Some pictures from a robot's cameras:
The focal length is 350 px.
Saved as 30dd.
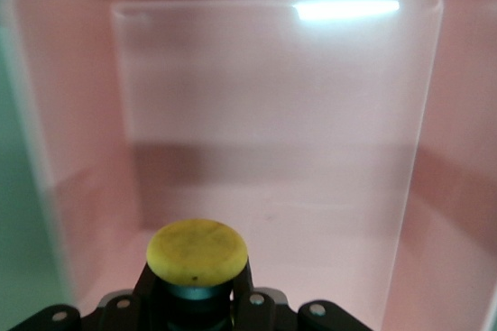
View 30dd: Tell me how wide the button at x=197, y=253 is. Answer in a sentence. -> Width-wise, the button at x=197, y=253 comes in at 40 millimetres.
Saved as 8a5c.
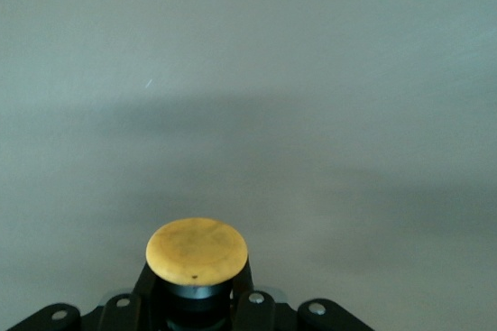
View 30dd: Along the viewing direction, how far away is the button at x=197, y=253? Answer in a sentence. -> The distance between the lens and the button at x=197, y=253 is 133 millimetres.
